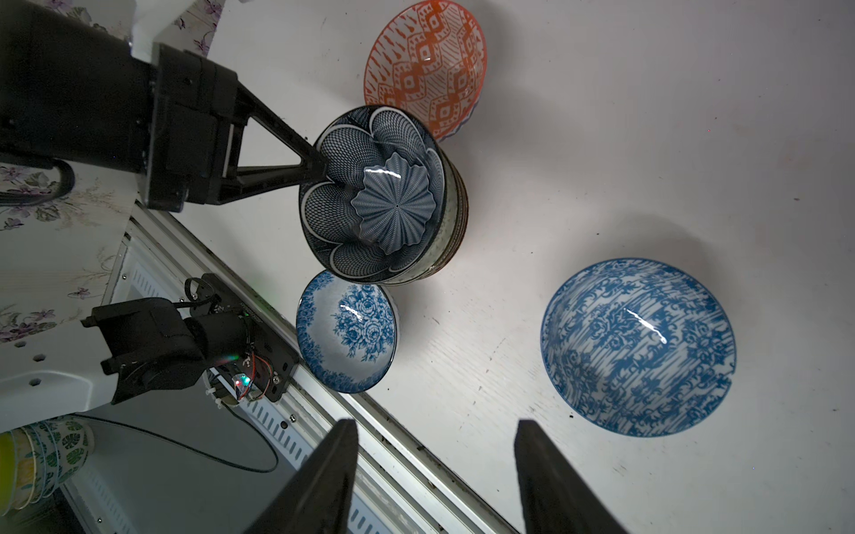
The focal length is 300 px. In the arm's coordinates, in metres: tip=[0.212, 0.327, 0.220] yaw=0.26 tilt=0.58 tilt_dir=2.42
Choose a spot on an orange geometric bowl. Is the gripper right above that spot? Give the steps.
Orange geometric bowl: at (425, 67)
Spot straight below the gripper: (505, 323)
Offset right in the picture ≈ -0.078 m
Offset up in the picture ≈ 0.241 m
Picture right, in the arm's axes = (cos(yaw), sin(yaw)) = (cos(0.26), sin(0.26)) = (0.966, 0.257)
Picture up, in the arm's axes = (-sin(yaw), cos(yaw)) = (-0.257, 0.966)
Move = offset right × picture right + offset up × picture up = -0.078 × (0.966, 0.257) + 0.241 × (-0.257, 0.966) = (-0.137, 0.213) m
Goal = tip + move = (0.212, 0.327) + (-0.137, 0.213) = (0.075, 0.540) m
Distance to move = √((-0.137)² + 0.213²) = 0.253 m
Lined up (within 0.02 m)? 0.253 ≥ 0.02, so no
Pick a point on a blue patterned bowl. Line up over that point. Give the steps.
Blue patterned bowl: at (637, 334)
Spot straight below the gripper: (505, 323)
Offset right in the picture ≈ 0.107 m
Offset up in the picture ≈ -0.001 m
Picture right, in the arm's axes = (cos(yaw), sin(yaw)) = (cos(0.26), sin(0.26)) = (0.966, 0.257)
Picture up, in the arm's axes = (-sin(yaw), cos(yaw)) = (-0.257, 0.966)
Move = offset right × picture right + offset up × picture up = 0.107 × (0.966, 0.257) + (-0.001) × (-0.257, 0.966) = (0.104, 0.027) m
Goal = tip + move = (0.212, 0.327) + (0.104, 0.027) = (0.316, 0.354) m
Distance to move = √(0.104² + 0.027²) = 0.107 m
Lined up before the move (within 0.02 m)? 0.107 ≥ 0.02, so no
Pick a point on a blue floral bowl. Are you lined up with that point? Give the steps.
Blue floral bowl: at (381, 217)
Spot straight below the gripper: (505, 323)
Offset right in the picture ≈ -0.089 m
Offset up in the picture ≈ 0.088 m
Picture right, in the arm's axes = (cos(yaw), sin(yaw)) = (cos(0.26), sin(0.26)) = (0.966, 0.257)
Picture up, in the arm's axes = (-sin(yaw), cos(yaw)) = (-0.257, 0.966)
Move = offset right × picture right + offset up × picture up = -0.089 × (0.966, 0.257) + 0.088 × (-0.257, 0.966) = (-0.109, 0.062) m
Goal = tip + move = (0.212, 0.327) + (-0.109, 0.062) = (0.103, 0.389) m
Distance to move = √((-0.109)² + 0.062²) = 0.125 m
Lined up (within 0.02 m)? 0.125 ≥ 0.02, so no
